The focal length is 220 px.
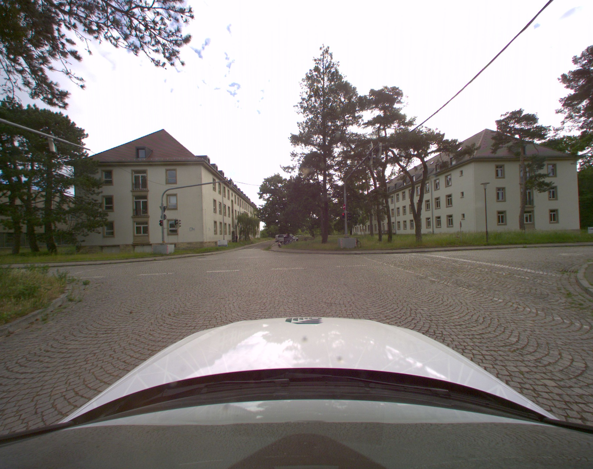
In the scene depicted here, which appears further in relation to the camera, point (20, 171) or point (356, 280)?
point (20, 171)

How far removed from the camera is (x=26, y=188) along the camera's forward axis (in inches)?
838

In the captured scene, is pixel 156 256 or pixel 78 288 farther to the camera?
pixel 156 256

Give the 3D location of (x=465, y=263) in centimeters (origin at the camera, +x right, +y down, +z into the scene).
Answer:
(767, 138, 1029)

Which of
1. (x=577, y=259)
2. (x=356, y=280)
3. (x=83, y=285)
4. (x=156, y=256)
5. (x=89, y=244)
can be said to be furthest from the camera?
(x=89, y=244)

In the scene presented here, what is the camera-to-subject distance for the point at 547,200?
33909mm

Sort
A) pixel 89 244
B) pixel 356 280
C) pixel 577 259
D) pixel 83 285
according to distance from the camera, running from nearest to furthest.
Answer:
pixel 356 280 → pixel 83 285 → pixel 577 259 → pixel 89 244

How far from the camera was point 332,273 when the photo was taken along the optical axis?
864 cm

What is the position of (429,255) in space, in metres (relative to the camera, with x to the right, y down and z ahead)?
(7.91, 1.37, 13.66)

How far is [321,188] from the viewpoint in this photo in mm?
25314

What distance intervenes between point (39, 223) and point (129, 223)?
9.14m

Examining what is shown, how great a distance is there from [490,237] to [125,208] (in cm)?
4314

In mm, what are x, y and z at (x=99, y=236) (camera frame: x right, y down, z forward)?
(-27104, 484, 29882)

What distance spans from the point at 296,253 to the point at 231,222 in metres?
31.2

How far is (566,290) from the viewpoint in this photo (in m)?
5.65

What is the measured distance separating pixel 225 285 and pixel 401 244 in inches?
671

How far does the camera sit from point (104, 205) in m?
30.1

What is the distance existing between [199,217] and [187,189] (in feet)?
13.3

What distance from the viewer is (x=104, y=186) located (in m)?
30.0

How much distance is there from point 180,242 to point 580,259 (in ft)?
118

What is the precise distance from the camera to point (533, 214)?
33.9 metres

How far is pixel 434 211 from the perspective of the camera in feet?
140
